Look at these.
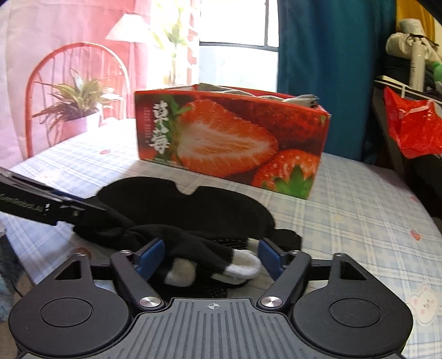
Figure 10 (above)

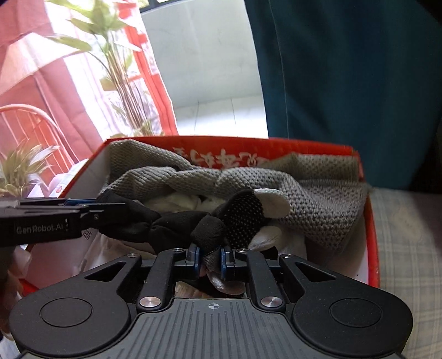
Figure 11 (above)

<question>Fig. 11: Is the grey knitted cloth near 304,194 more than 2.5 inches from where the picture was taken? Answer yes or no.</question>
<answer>Yes</answer>
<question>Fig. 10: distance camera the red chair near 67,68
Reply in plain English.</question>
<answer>The depth is 16.2 inches.</answer>
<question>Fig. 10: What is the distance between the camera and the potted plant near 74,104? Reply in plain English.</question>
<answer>19.5 inches.</answer>
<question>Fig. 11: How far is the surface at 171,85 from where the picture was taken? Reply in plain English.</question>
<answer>Its depth is about 67.5 inches.</answer>
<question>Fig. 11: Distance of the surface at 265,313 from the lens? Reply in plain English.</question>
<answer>Looks like 2.0 inches.</answer>
